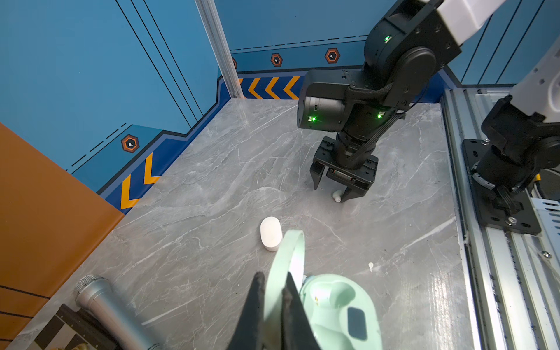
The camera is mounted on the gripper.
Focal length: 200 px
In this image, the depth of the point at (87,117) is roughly 443 millimetres.
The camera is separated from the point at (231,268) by 368 millimetres.
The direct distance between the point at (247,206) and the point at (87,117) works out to 407 millimetres.
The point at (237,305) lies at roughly 326 millimetres from the camera.
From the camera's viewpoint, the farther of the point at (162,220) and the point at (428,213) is the point at (162,220).
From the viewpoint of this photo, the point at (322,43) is 610 millimetres away.
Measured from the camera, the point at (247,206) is 450 millimetres away.
